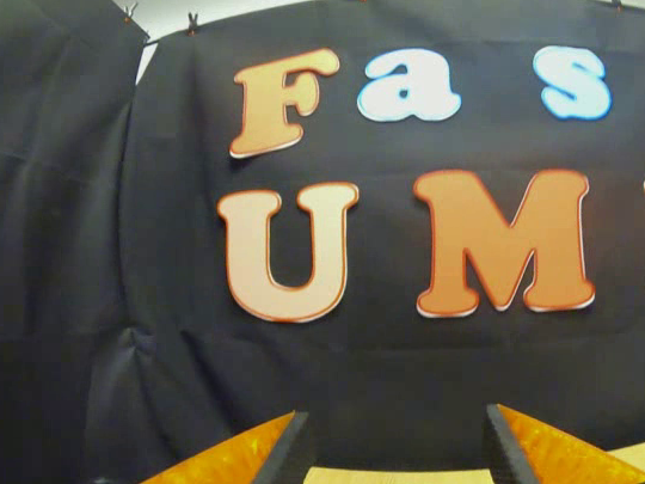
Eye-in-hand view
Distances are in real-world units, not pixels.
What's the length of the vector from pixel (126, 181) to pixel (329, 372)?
76.8 cm
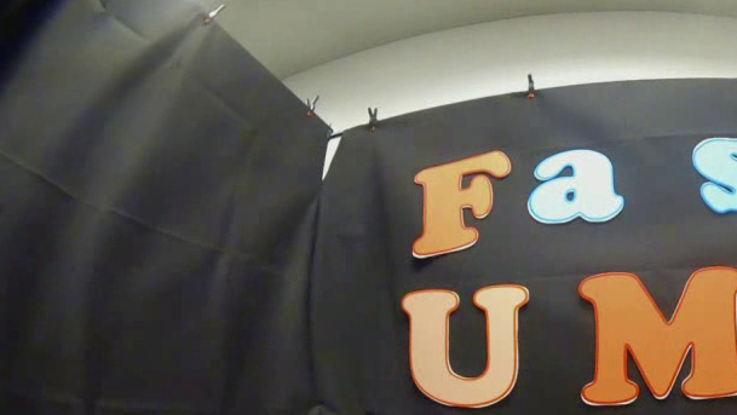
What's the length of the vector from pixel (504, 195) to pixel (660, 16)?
197.8 cm
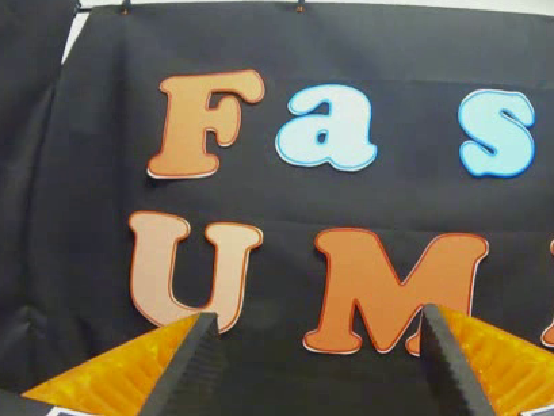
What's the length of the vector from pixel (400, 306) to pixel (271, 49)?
58.0 cm
